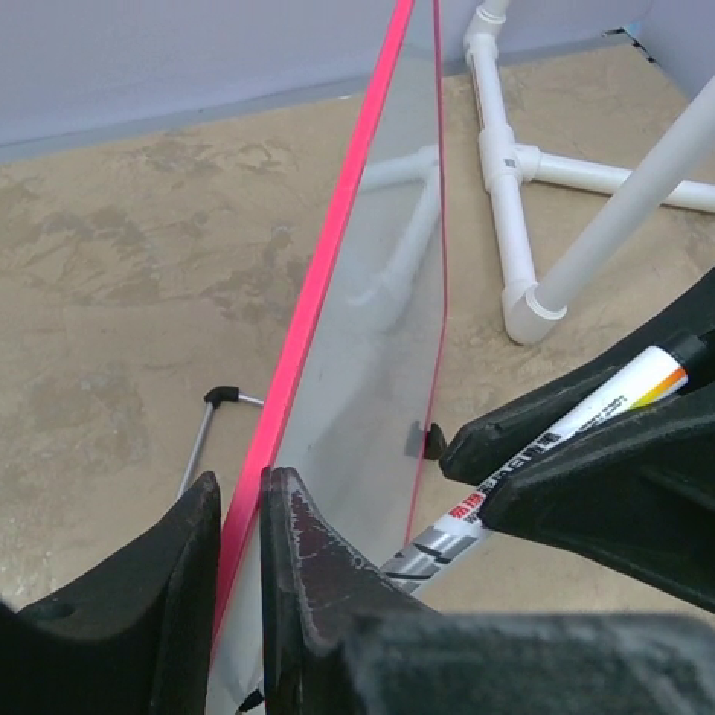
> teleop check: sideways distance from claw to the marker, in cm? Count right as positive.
8.9
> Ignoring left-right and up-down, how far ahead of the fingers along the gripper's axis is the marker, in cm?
1.5
